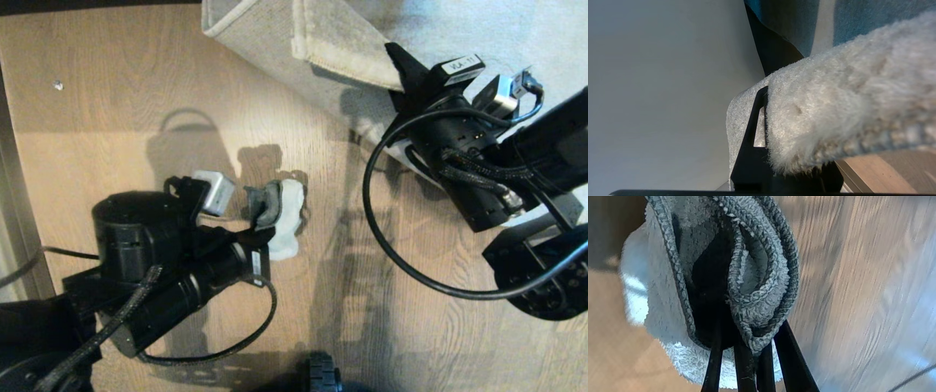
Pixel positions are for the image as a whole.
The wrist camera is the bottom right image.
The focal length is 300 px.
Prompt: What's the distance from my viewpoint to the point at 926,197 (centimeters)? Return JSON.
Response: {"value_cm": 43.4}

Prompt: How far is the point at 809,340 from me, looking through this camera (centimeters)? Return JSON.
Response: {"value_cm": 45.9}

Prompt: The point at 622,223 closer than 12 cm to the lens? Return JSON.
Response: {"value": false}

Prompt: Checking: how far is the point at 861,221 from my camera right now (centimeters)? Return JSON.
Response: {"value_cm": 38.0}

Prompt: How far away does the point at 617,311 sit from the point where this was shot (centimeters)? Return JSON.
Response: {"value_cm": 25.2}

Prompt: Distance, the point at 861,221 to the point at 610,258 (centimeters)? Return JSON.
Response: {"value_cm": 28.7}

